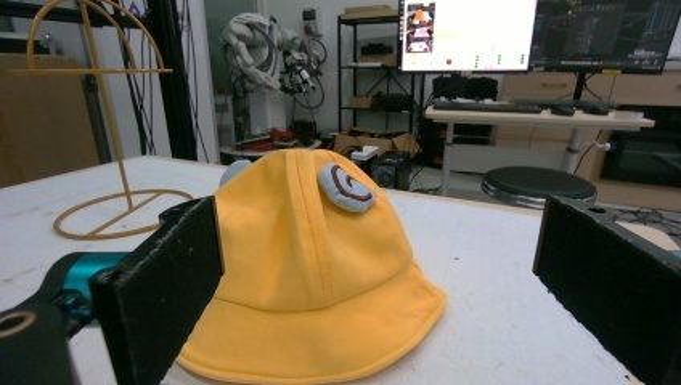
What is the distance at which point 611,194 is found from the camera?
2.199 m

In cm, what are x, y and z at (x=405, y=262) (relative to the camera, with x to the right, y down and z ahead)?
(4.8, 5.2, 25.9)

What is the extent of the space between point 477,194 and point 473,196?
0.049 m

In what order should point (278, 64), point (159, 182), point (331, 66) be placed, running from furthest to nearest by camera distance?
point (331, 66)
point (278, 64)
point (159, 182)

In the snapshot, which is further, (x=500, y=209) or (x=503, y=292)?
(x=500, y=209)

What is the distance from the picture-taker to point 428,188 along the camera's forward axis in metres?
2.493

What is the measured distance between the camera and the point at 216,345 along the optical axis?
0.697 ft

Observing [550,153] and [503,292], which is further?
[550,153]

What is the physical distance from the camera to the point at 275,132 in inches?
123.91

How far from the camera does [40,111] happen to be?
164.6cm

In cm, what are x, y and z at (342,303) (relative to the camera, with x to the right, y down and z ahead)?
(0.2, 7.2, 22.3)

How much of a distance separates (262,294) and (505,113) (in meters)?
1.469

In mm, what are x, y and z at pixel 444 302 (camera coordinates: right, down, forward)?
(78, 83, 263)

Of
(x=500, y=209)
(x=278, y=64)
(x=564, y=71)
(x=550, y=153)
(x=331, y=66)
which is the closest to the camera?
(x=500, y=209)

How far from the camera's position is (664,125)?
200.9 cm

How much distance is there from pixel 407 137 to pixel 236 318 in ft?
9.097

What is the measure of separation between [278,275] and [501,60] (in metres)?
1.744

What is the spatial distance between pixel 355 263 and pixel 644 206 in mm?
2681

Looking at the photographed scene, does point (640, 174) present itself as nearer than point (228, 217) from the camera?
No

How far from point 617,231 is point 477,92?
254.7 cm

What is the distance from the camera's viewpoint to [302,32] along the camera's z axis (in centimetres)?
354.2

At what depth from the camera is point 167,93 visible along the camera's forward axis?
4.657ft

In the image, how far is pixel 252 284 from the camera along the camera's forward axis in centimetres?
22.1
